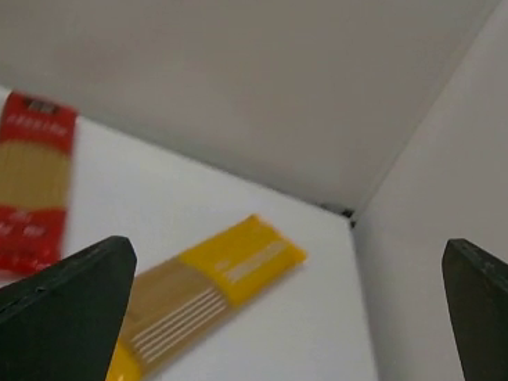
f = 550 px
- Does the distance from the fingertips to the yellow pack seen at (186, 297), in a straight line, come to at most 54 cm? Format: JSON
- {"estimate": true}
- Which way — left or right — should the gripper slide to avoid the red pack seen at (15, 232)? Format: JSON
- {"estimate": "right"}
- To reach the red pack seen at (15, 232), which vertical direction in the picture must the yellow pack seen at (186, 297) travel? Format: JSON
- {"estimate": "up"}
